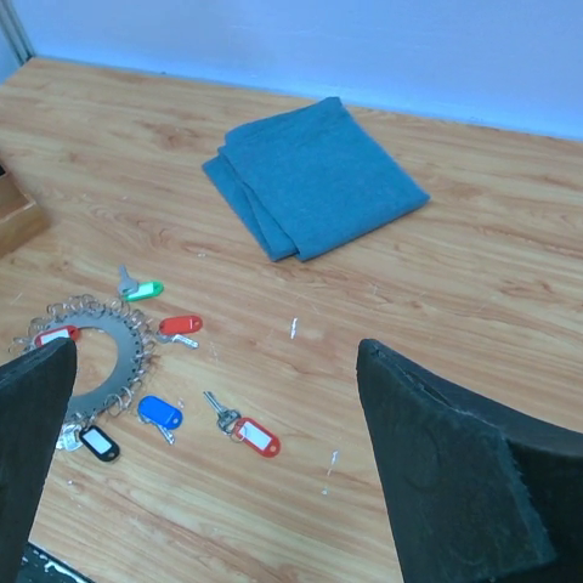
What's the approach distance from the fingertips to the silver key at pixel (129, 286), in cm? 29.4 centimeters
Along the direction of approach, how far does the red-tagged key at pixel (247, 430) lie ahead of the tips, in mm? 109 millimeters
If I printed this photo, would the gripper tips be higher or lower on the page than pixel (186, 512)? higher
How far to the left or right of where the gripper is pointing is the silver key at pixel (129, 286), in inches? left 4.8 inches
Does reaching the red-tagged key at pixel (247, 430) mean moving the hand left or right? right
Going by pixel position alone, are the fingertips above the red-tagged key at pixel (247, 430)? yes
